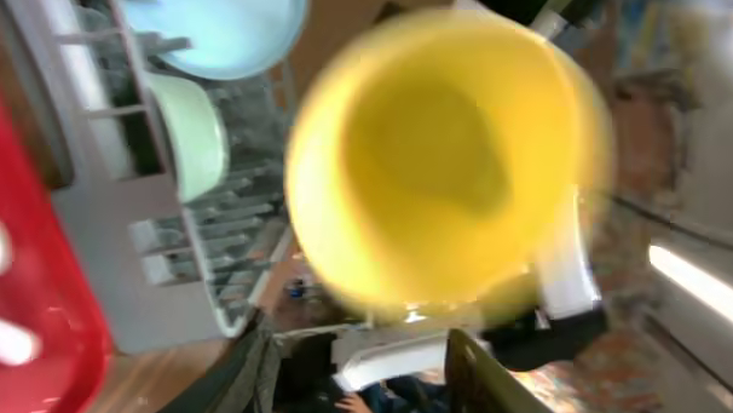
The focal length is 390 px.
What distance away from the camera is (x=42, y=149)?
29.1 centimetres

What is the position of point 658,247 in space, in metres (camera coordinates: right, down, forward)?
(1.795, 0.253, 2.412)

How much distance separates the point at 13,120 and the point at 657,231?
10.047ft

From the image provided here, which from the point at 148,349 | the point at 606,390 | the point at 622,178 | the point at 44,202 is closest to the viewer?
the point at 44,202

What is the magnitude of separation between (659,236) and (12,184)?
10.055 feet

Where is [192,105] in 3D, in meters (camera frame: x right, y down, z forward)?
(-0.132, -0.077, 0.297)

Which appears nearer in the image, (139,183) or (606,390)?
(139,183)

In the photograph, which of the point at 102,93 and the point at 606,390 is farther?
the point at 606,390

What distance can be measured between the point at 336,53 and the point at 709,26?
87.39 inches

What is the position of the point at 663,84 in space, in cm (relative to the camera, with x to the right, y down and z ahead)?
(162.6, -66.9, 215.4)

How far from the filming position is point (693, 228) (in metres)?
2.373

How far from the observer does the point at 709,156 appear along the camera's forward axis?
2.196 m

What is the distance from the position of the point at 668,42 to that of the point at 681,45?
0.064 m

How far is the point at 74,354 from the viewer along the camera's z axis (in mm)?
297

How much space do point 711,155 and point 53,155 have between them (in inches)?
113.33

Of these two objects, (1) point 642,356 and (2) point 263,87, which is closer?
(2) point 263,87

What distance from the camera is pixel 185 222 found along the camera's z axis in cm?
31.0

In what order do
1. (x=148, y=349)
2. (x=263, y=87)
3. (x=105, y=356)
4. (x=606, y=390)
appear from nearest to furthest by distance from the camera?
(x=105, y=356) < (x=148, y=349) < (x=263, y=87) < (x=606, y=390)

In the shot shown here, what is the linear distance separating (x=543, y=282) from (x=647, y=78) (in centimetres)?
235.3

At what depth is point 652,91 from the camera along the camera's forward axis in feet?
7.149

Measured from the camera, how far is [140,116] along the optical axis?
0.284 meters

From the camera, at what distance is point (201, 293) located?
0.332 m

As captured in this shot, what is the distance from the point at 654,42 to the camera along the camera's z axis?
208.7cm
